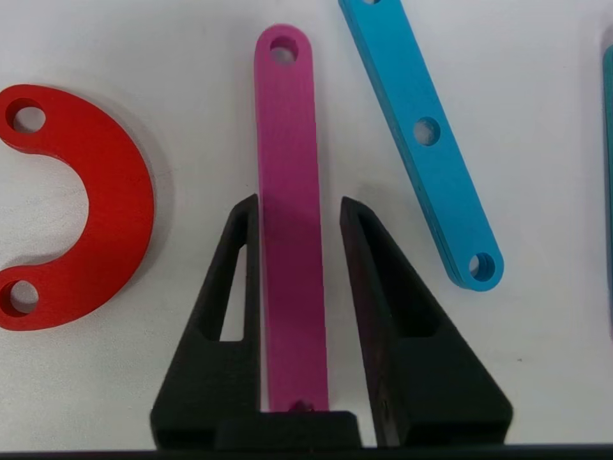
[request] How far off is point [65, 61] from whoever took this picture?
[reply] I'd estimate 11.9 centimetres.
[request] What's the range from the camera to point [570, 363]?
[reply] I'd say 16.6 centimetres.
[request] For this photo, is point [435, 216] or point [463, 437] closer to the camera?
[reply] The closer one is point [463, 437].
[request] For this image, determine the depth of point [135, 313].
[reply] Around 12.2 centimetres.
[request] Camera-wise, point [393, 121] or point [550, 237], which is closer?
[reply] Pretty sure it's point [393, 121].
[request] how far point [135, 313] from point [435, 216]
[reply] I get 10.3 centimetres.
